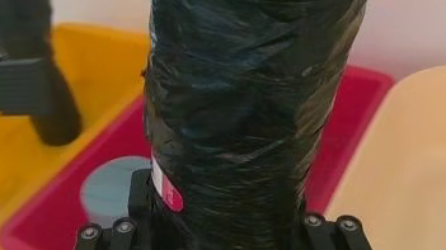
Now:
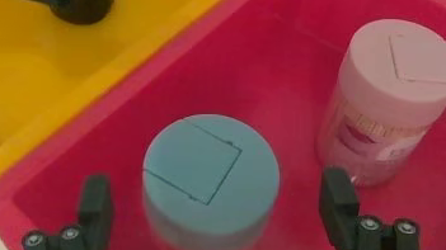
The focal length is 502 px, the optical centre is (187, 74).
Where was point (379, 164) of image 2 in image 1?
hidden
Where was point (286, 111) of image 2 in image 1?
hidden
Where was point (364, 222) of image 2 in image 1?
on the gripper
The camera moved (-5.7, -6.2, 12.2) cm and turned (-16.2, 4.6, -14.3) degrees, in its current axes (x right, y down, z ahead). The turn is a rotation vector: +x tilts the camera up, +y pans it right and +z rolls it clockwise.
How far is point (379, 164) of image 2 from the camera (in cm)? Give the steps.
Same point in image 1: hidden, so can't triangulate
Estimated depth ≈ 23.7 cm
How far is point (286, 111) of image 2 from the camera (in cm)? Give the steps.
Same point in image 1: hidden, so can't triangulate
Estimated depth ≈ 28.7 cm
